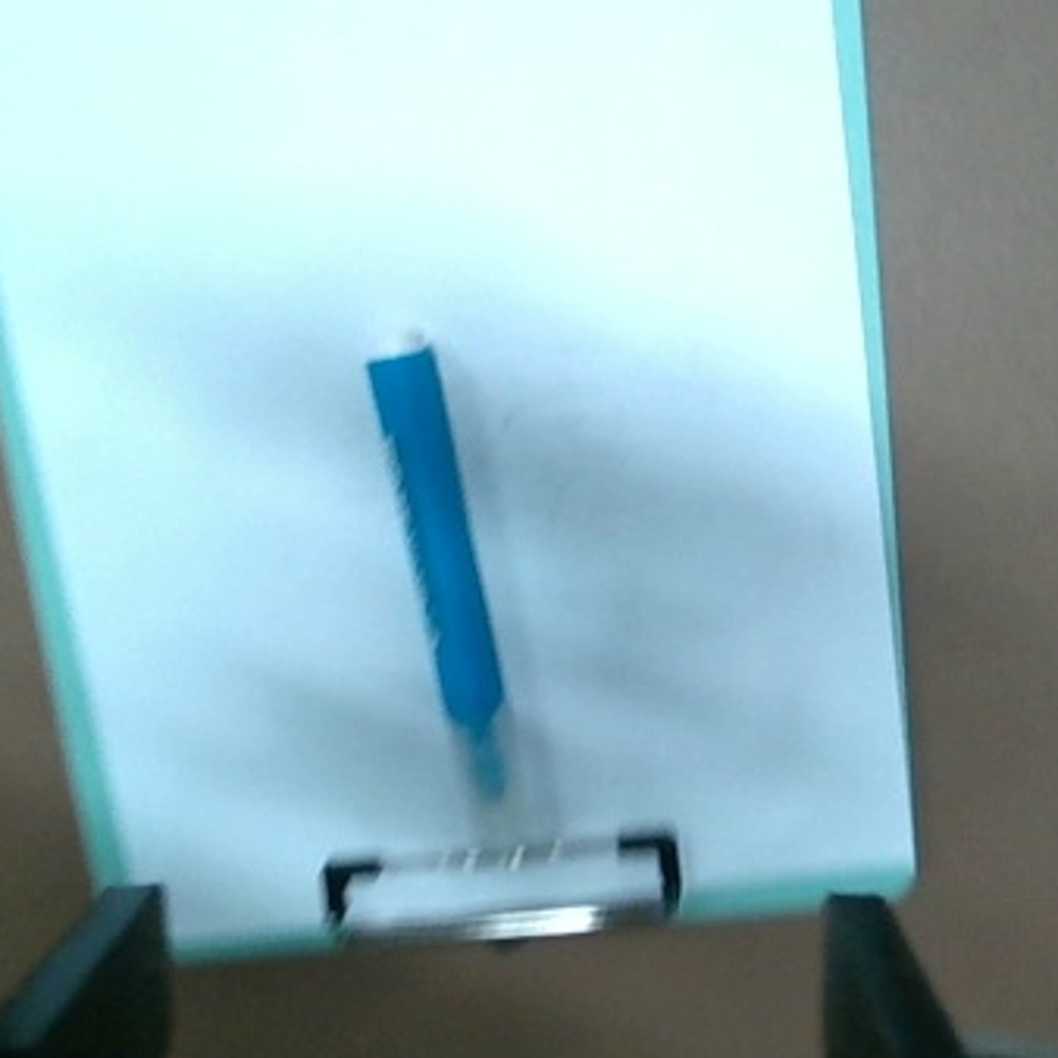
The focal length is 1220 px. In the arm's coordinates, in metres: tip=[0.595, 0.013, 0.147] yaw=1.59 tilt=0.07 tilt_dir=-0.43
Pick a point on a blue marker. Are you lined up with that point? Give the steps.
Blue marker: at (408, 399)
Where the gripper would land: (555, 619)
Error right in the image: about -0.033 m
Error up in the image: about 0.059 m
Image right, in the arm's axes = (cos(yaw), sin(yaw)) = (cos(1.59), sin(1.59)) = (-0.019, 1.000)
Image up, in the arm's axes = (-sin(yaw), cos(yaw)) = (-1.000, -0.019)
Move = error right * image right + error up * image up = -0.033 * (-0.019, 1.000) + 0.059 * (-1.000, -0.019) = (-0.058, -0.034) m
New position = tip + move = (0.595, 0.013) + (-0.058, -0.034) = (0.537, -0.021) m
Length of the move = sqrt((-0.058)^2 + (-0.034)^2) = 0.067 m
Lined up (within 0.02 m)? 0.067 >= 0.02, so no
